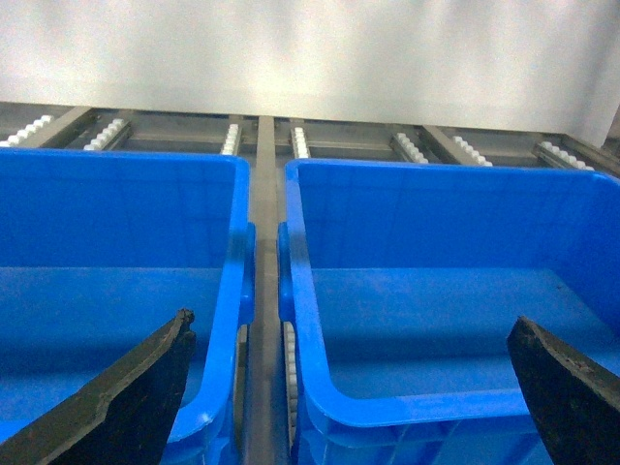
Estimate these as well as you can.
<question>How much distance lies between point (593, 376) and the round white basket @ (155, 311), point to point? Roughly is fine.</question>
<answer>I can't answer that: there isn't a round white basket in the photo.</answer>
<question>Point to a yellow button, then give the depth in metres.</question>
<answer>I can't answer that: there isn't a yellow button in the photo.</answer>
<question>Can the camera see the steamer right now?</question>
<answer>no</answer>
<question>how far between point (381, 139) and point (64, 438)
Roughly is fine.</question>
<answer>1.13 m</answer>
